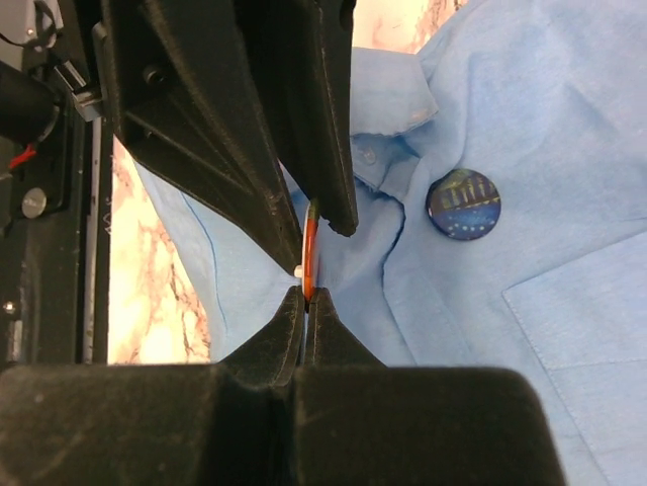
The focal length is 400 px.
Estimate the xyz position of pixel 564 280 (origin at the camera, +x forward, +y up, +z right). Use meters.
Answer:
(0.208, -0.019, 0.126)

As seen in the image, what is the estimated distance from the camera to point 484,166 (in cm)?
23.6

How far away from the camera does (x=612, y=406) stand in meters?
0.194

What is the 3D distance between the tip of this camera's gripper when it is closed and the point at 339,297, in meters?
0.052

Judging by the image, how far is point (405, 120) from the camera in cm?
20.9

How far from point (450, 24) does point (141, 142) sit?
199mm

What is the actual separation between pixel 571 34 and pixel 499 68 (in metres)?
0.050

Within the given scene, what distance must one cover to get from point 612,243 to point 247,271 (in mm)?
195

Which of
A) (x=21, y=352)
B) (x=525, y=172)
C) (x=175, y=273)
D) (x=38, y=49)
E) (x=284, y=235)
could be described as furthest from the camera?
(x=38, y=49)

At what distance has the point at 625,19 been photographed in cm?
22.8

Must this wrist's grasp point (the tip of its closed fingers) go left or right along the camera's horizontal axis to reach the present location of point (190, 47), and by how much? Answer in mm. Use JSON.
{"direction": "left", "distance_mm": 25}

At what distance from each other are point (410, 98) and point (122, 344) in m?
0.290

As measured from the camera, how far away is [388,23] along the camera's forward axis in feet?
0.979

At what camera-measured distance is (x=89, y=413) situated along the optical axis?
0.105 feet

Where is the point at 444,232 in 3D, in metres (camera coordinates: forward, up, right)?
(0.228, 0.007, 0.068)

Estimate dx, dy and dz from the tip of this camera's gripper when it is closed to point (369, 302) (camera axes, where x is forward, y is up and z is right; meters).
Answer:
(0.064, -0.011, 0.029)

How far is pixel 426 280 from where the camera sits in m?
0.226

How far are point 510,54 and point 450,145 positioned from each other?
0.064 m

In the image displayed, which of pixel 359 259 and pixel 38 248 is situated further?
pixel 38 248

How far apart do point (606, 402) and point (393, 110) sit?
0.182 meters

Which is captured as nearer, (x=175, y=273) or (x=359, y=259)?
(x=359, y=259)

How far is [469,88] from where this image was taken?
0.740 ft

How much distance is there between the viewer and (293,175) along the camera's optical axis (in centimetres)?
16.4

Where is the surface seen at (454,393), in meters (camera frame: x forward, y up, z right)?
(0.033, -0.012, 0.011)

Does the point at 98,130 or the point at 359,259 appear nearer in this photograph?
the point at 359,259

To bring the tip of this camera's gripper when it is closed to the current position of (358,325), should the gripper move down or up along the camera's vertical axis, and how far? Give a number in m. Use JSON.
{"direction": "down", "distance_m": 0.023}

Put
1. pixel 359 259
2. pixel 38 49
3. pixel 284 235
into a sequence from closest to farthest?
pixel 284 235 → pixel 359 259 → pixel 38 49
